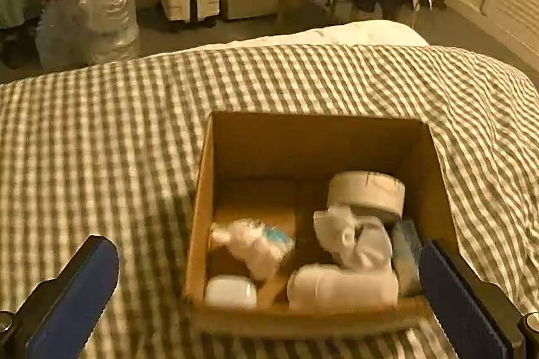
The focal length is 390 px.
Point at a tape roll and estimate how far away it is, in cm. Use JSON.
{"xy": [366, 194], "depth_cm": 34.9}
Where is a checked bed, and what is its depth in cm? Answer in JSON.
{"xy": [29, 143], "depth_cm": 43.8}
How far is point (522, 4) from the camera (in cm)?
204.6
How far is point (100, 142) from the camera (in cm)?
46.0
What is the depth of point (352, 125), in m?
0.384
